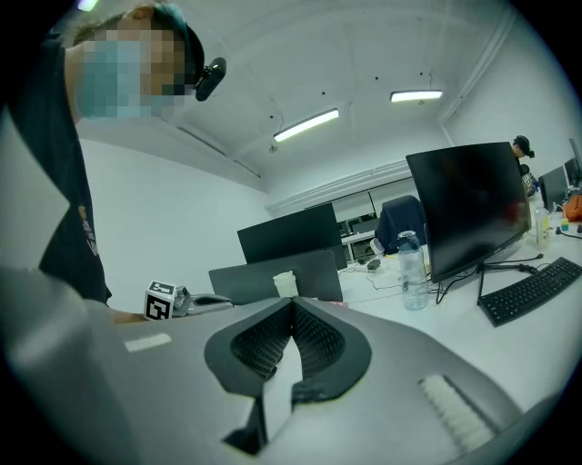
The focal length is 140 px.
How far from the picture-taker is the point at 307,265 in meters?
0.57

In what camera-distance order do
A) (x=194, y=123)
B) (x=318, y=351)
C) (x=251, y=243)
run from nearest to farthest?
(x=318, y=351) → (x=251, y=243) → (x=194, y=123)

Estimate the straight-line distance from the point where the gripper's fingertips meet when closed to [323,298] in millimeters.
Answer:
521

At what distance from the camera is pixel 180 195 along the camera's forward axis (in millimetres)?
1579

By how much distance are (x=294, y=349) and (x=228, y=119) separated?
3.30 m

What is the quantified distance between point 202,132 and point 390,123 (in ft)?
14.08

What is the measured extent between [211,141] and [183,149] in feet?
2.56

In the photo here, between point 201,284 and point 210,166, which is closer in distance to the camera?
point 201,284

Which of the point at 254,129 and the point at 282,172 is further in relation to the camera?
the point at 282,172

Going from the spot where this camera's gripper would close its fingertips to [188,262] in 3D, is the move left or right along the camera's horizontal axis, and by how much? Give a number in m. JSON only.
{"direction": "left", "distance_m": 1.309}

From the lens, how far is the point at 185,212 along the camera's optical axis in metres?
1.59

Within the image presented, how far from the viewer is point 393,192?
2.89 meters

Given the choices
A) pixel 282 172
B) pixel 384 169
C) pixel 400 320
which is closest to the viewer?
pixel 400 320

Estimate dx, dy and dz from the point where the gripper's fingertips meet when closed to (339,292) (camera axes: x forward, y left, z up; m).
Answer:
(0.417, -0.197, -0.205)

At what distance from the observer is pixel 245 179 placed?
130.26 inches

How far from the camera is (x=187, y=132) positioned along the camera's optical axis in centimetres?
188.6

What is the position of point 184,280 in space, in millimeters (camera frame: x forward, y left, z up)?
(1338, 1306, -596)

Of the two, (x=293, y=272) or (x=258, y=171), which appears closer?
(x=293, y=272)

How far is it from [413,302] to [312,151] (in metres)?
3.79

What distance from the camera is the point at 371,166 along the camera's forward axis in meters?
2.73

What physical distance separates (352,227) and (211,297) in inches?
129.57

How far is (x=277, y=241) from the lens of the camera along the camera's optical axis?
78.6 cm

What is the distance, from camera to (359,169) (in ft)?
9.39

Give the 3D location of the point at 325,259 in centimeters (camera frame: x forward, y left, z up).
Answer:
(54.1, -12.8, -11.7)

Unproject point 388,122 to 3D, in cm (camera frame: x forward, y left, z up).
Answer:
(240.5, -230.0, 262.4)

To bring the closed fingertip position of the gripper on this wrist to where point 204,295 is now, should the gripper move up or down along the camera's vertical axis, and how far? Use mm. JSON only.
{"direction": "down", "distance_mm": 113}

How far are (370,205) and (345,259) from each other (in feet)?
10.18
